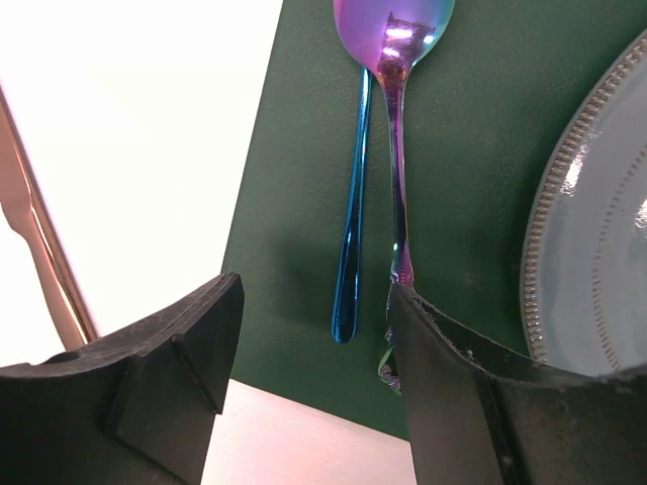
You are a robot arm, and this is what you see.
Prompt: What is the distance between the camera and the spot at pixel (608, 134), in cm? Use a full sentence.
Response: The camera is separated from the spot at pixel (608, 134) by 13.4 cm.

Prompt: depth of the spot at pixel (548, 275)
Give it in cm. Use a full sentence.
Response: The camera depth at the spot at pixel (548, 275) is 14.7 cm.

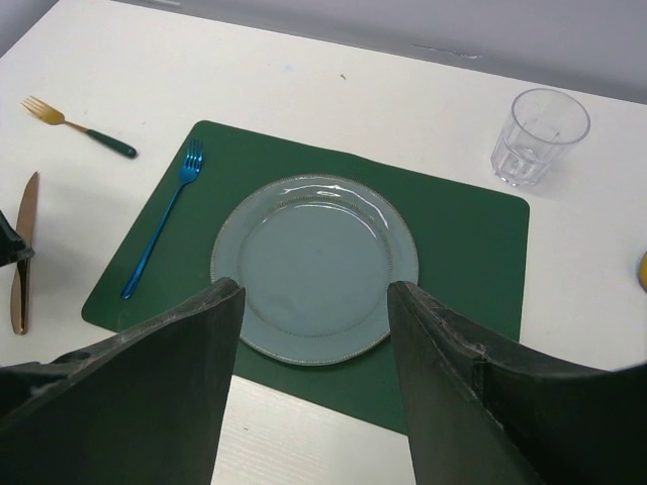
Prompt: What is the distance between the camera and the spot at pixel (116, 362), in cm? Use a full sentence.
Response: The camera is separated from the spot at pixel (116, 362) by 7.0 cm.

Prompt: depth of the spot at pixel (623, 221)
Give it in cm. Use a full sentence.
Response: The camera depth at the spot at pixel (623, 221) is 46.8 cm.

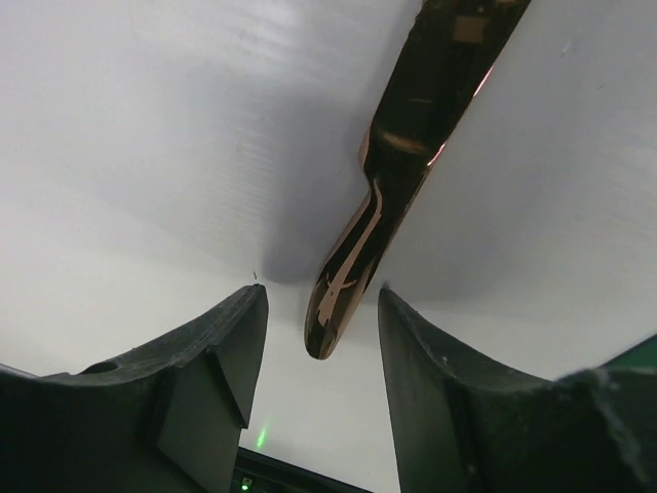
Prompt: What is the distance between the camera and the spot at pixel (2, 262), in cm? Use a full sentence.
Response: The camera is separated from the spot at pixel (2, 262) by 19.4 cm.

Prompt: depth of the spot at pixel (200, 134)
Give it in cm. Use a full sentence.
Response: The camera depth at the spot at pixel (200, 134) is 11.8 cm.

